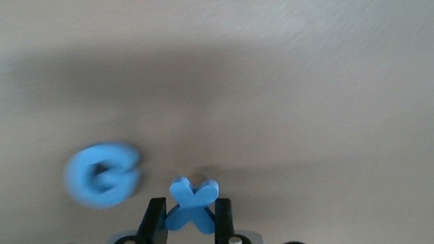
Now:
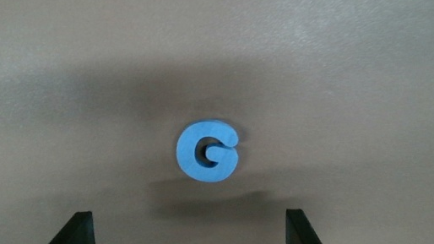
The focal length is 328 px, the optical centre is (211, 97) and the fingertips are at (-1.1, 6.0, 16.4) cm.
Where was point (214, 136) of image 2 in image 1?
[111, 159]
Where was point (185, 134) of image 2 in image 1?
[81, 157]
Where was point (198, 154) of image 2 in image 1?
[91, 179]
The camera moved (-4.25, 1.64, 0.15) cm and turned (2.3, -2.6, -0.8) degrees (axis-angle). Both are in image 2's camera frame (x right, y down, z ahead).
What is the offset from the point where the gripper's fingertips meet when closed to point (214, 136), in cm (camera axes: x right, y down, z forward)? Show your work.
Same point in image 1: (111, 159)
Lens distortion: small
Without the rotation = (111, 159) rotated by (-2.3, 2.6, 0.8) degrees = (125, 171)
Disparity in x = 125 - 214 = -89 px
Pixels from centre = 125 - 211 = -86 px
Depth = (focal length * move right - pixels from centre * move ahead) / disparity = (328 * (-4.25) - (-86) * 0.15) / (-89) = (-1394 - (-12.9)) / (-89) = -1381.1 / (-89) = 15.5 cm
Right of the camera = (x - centre x) * depth / focal length = (214 - 211) * 15.5 / 328 = 0.1 cm
Down from the camera = (y - centre y) * depth / focal length = (136 - 97) * 15.5 / 328 = 1.8 cm
Offset = (right, down, depth) - fingertips = (0.1, 1.8, 15.5) - (-1.1, 6.0, 16.4) = (1.2, -4.2, -0.9) cm
Would the fingertips close on that exact spot? no
